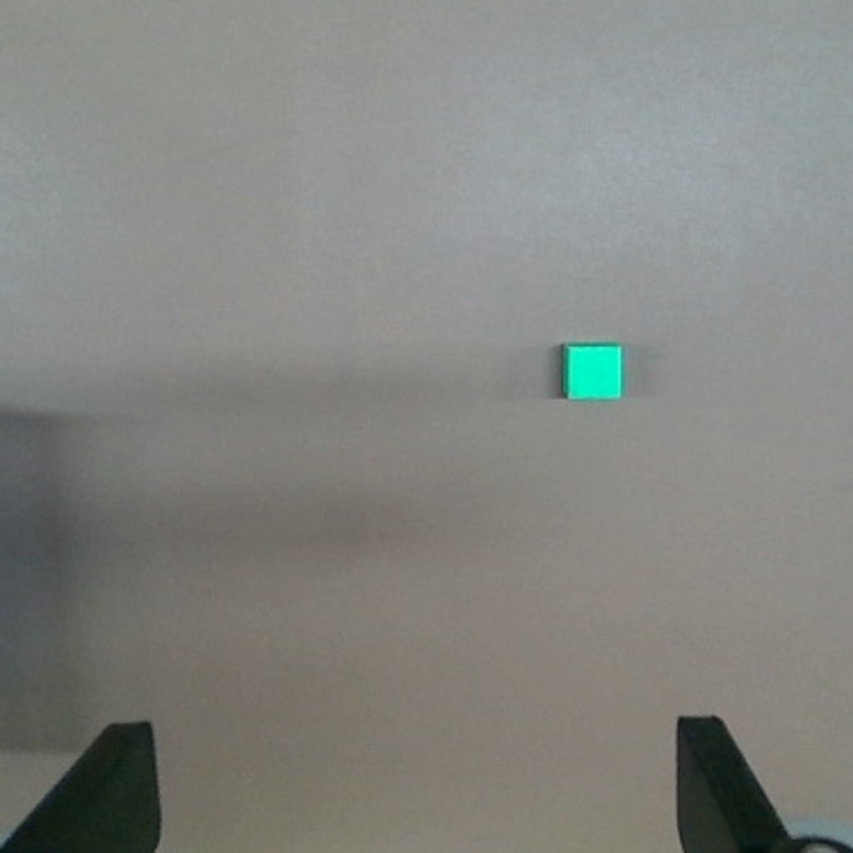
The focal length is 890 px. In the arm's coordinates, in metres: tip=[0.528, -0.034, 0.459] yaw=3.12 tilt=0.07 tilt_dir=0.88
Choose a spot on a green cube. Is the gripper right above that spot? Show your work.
Green cube: pixel (591, 363)
Where the gripper would land: (482, 389)
Error right in the picture ≈ 0.073 m
Error up in the picture ≈ 0.022 m
Picture right, in the arm's axes = (cos(yaw), sin(yaw)) = (cos(3.12), sin(3.12)) = (-1.000, 0.022)
Picture up, in the arm's axes = (-sin(yaw), cos(yaw)) = (-0.022, -1.000)
Move = error right × picture right + error up × picture up = 0.073 × (-1.000, 0.022) + 0.022 × (-0.022, -1.000) = (-0.073, -0.020) m
Target = tip + move = (0.528, -0.034) + (-0.073, -0.020) = (0.455, -0.054) m
Length of the move = √((-0.073)² + (-0.020)²) = 0.076 m
Lined up (within 0.02 m)? 0.076 ≥ 0.02, so no
